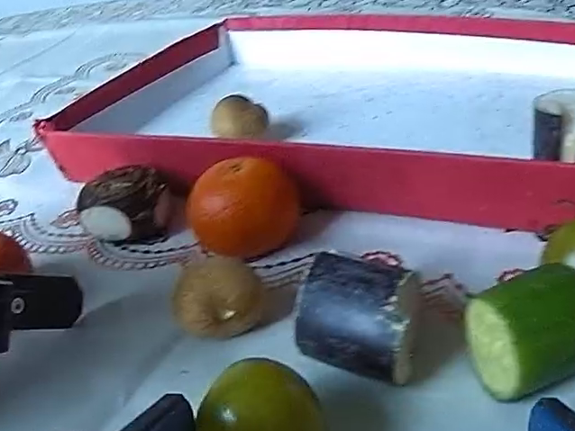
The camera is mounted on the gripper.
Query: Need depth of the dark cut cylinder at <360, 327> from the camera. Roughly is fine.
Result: 18 cm
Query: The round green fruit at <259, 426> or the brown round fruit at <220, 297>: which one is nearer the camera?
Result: the round green fruit
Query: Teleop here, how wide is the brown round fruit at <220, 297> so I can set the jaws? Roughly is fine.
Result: 3 cm
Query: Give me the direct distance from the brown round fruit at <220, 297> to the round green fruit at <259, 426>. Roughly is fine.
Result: 7 cm
